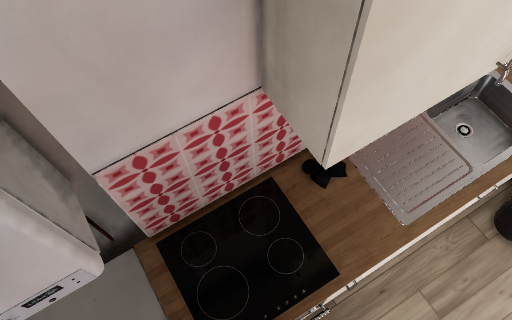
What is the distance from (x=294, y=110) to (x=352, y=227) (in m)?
0.791

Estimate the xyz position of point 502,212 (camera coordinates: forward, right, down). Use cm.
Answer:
(256.1, 154.8, 33.0)

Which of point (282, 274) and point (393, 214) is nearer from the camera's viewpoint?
point (282, 274)

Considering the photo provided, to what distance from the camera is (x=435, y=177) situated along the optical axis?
6.074 feet

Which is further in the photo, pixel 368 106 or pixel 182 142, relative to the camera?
pixel 182 142

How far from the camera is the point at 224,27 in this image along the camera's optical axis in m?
1.018

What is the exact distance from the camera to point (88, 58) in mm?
869

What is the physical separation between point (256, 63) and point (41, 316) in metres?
1.367

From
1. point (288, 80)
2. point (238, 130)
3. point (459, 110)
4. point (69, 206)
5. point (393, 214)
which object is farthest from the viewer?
point (459, 110)

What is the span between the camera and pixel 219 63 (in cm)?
111.6

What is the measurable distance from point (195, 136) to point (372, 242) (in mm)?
900

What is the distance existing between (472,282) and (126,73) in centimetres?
244.7

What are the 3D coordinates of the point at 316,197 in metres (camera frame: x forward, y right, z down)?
(1.821, 0.270, 0.167)

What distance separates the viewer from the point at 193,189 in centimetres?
162.5

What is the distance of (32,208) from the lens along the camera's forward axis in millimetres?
934

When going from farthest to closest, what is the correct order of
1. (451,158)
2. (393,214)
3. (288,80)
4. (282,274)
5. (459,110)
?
(459,110) → (451,158) → (393,214) → (282,274) → (288,80)

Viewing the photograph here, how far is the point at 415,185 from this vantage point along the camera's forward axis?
1.837m

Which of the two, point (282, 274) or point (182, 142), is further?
point (282, 274)

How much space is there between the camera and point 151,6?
0.853 meters

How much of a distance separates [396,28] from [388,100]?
29.7 cm

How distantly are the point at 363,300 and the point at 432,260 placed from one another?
1.704ft

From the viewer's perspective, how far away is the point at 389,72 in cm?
89.0

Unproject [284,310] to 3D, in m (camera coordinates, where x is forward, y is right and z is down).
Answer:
(1.605, 0.112, 0.592)
